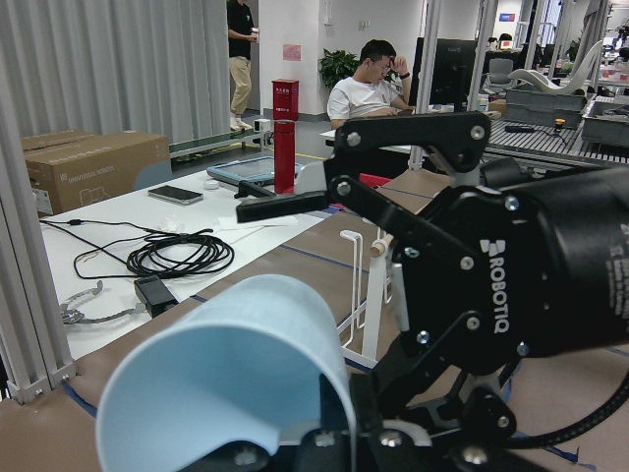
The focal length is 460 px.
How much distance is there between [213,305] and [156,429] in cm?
5.5

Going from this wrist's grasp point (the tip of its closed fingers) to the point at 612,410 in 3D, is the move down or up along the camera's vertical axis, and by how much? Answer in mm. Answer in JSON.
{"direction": "down", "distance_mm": 28}

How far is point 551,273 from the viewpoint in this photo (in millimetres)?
167

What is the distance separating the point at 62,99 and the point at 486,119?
12.639 ft

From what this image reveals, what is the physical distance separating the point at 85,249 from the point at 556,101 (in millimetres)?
2062

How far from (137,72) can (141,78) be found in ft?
0.183

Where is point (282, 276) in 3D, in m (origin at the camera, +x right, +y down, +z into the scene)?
(-0.016, 0.018, 0.210)

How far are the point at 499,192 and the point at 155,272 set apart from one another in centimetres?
85.5

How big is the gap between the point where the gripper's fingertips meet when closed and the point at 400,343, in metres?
0.052

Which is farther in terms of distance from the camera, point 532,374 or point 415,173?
point 415,173

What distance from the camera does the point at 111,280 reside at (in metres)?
0.919

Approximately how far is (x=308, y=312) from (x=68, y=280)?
891 millimetres

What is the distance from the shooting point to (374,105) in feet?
9.558

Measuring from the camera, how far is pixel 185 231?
1145 mm

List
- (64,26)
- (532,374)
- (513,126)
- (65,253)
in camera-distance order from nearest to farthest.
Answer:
(532,374), (65,253), (513,126), (64,26)

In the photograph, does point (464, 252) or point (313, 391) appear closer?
point (464, 252)

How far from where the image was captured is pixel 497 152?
1.769 m

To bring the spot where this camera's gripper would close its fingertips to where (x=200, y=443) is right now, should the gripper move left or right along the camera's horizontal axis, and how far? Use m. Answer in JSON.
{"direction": "left", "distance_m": 0.059}

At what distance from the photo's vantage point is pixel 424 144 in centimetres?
17.8

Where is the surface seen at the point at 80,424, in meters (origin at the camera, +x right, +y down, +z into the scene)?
(-0.257, 0.202, 0.492)

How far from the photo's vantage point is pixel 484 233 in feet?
0.595

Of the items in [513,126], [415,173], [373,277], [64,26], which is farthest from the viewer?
[64,26]

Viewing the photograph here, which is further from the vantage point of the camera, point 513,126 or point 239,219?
point 513,126

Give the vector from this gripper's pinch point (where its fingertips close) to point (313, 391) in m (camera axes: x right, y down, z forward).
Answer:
(-0.014, 0.011, 0.044)

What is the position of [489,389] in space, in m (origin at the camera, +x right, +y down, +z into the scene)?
(0.075, 0.065, 0.196)

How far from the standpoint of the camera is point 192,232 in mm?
1140

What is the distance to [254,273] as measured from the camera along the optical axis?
0.812 meters
